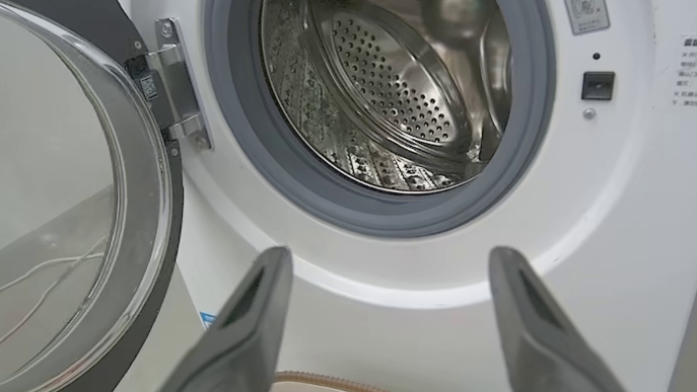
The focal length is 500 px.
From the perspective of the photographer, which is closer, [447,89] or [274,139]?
[274,139]

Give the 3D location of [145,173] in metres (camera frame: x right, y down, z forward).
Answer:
(-0.210, -0.023, 0.533)

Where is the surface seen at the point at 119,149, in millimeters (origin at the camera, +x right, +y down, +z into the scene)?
(-225, -45, 509)

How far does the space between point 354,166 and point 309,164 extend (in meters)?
0.14

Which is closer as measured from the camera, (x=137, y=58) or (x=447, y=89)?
(x=137, y=58)

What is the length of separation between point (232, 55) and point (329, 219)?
19.9 cm

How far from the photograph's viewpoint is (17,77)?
1.443 ft

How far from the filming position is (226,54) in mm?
528

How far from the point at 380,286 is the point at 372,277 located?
0.047ft

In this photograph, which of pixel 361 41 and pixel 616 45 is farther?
pixel 361 41

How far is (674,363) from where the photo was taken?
0.43 metres

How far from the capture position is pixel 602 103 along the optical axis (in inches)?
15.05

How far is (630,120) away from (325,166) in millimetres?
351

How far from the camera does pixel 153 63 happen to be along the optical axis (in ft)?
1.73

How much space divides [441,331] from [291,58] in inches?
18.09

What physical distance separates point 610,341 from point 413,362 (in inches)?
9.04

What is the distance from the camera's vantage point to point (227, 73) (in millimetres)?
538

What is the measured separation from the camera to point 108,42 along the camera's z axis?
1.604 feet

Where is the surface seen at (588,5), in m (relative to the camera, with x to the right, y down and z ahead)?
(0.173, -0.138, 0.357)

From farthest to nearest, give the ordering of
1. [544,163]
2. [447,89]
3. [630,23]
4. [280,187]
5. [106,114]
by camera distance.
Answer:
[447,89] > [280,187] > [106,114] > [544,163] > [630,23]

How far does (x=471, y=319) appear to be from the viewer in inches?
20.49

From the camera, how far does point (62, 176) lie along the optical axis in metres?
0.48

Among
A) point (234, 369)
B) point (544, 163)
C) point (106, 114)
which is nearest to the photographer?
point (234, 369)
